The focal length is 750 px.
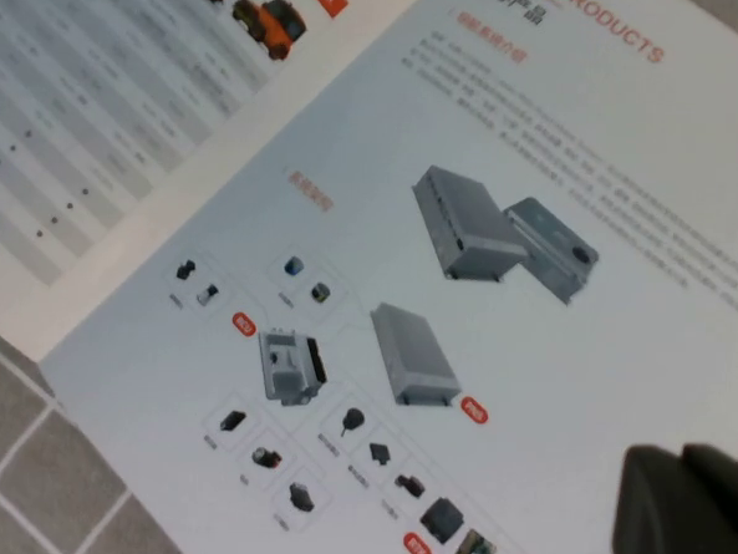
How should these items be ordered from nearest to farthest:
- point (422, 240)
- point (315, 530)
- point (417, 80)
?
1. point (315, 530)
2. point (422, 240)
3. point (417, 80)

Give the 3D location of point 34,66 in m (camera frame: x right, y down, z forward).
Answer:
(-0.152, -0.095, 0.350)

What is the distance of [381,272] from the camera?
30.0cm

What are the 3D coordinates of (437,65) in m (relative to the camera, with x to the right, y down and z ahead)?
(0.029, -0.091, 0.327)

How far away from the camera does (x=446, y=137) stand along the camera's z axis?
316 millimetres

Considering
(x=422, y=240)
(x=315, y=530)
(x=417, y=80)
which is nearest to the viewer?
(x=315, y=530)

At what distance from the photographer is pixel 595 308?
0.285 metres

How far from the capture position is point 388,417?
0.922ft

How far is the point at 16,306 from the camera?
0.316 meters

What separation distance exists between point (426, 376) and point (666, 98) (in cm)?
15.0

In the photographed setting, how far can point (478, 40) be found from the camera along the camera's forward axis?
1.078 feet

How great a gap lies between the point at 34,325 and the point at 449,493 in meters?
0.181

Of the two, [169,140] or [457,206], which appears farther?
[169,140]

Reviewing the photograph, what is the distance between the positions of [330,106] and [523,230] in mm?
99

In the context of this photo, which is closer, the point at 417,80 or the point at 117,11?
the point at 417,80

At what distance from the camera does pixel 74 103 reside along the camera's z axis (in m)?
0.341

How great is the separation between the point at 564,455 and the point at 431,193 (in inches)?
4.49

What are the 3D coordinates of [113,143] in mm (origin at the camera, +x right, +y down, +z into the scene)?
(-111, -58, 333)

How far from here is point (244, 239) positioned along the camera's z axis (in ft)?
1.024

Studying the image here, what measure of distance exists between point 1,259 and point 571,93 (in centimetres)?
24.9

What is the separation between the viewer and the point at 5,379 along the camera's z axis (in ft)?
1.013

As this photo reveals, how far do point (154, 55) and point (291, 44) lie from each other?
62mm

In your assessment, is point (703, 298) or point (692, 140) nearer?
point (703, 298)
